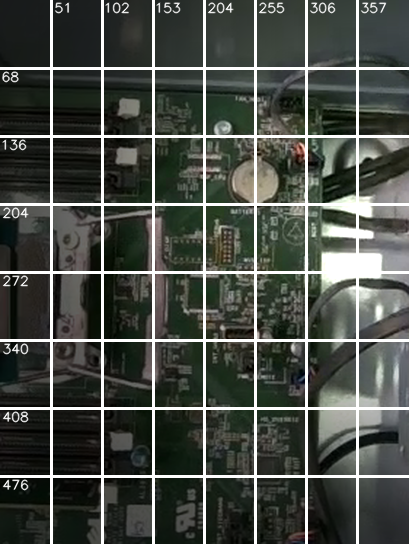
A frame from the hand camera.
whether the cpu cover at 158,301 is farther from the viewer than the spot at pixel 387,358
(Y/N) N
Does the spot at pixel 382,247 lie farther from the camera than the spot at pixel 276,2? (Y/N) Y
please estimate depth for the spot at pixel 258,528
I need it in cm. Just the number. 24.8
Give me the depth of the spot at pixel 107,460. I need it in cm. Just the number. 23.3
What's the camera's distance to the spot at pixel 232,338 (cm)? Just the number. 23.7
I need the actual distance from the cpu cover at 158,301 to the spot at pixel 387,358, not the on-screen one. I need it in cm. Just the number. 12.6
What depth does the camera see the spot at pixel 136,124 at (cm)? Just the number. 23.4
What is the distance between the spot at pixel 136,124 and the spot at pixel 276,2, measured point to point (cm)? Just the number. 8.0
